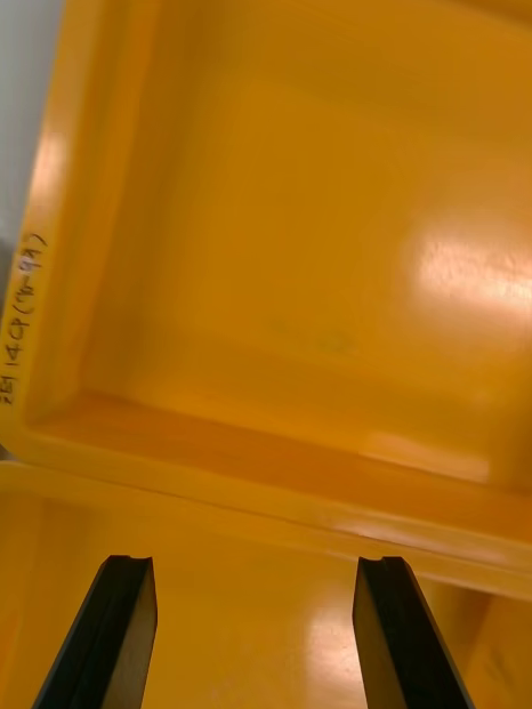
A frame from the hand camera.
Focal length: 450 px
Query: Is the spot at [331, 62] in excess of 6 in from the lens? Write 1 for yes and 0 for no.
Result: 1
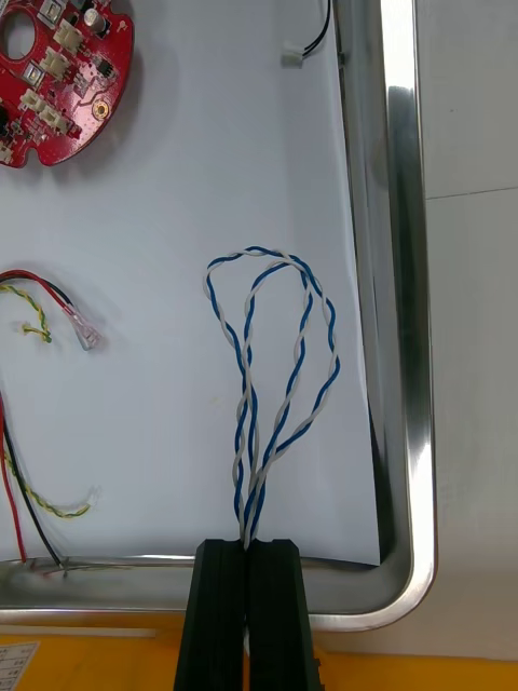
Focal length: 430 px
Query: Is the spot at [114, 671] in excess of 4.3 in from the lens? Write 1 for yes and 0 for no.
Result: 1
